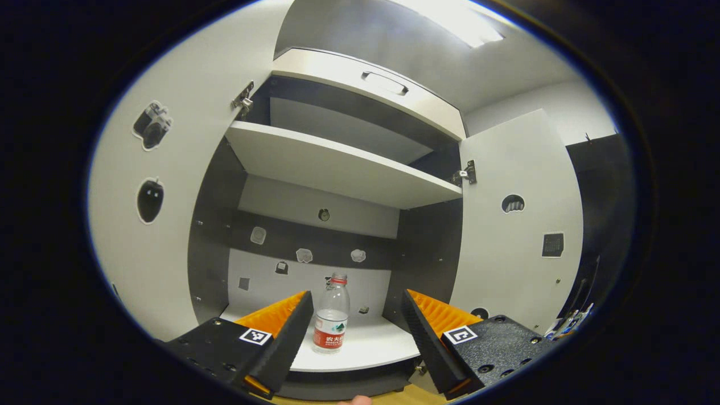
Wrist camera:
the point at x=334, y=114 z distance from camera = 0.391 meters
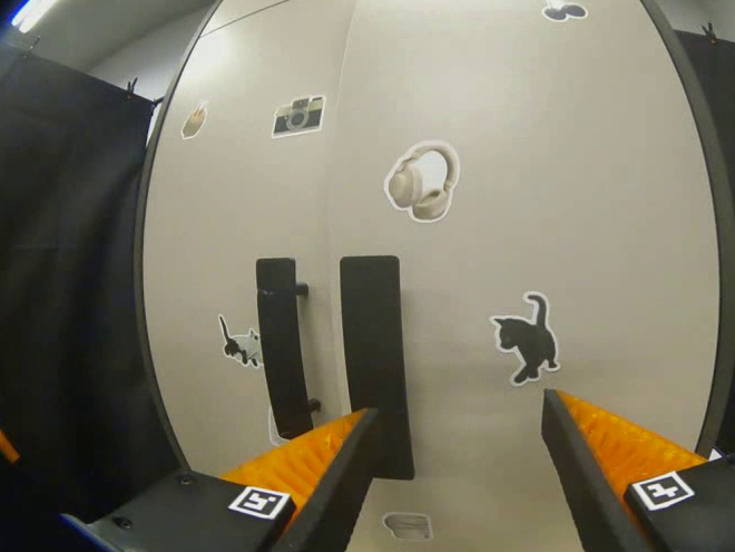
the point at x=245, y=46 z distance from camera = 0.324 meters
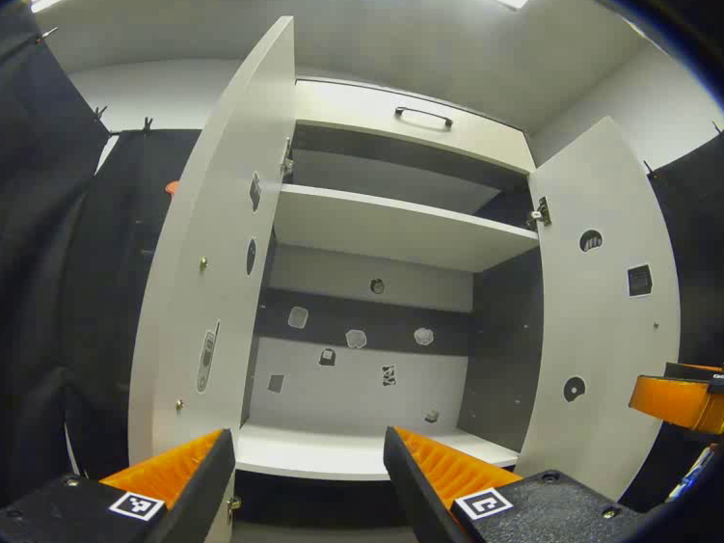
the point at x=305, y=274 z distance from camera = 0.673 meters
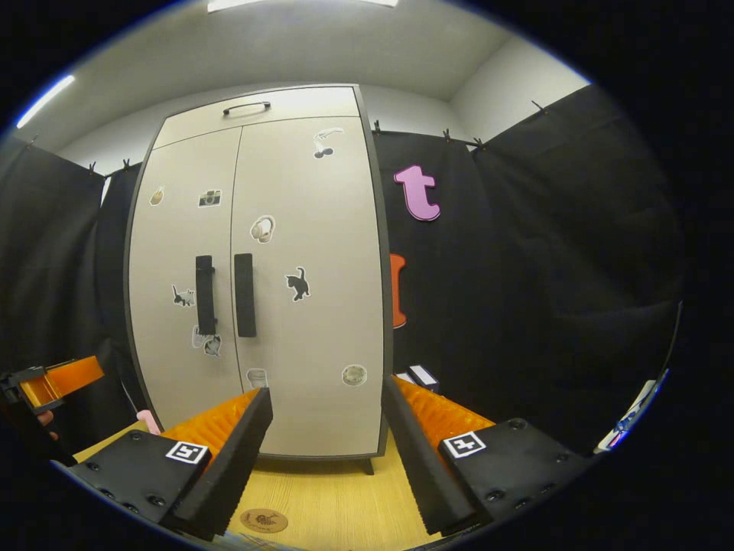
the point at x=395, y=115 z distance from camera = 1.573 meters
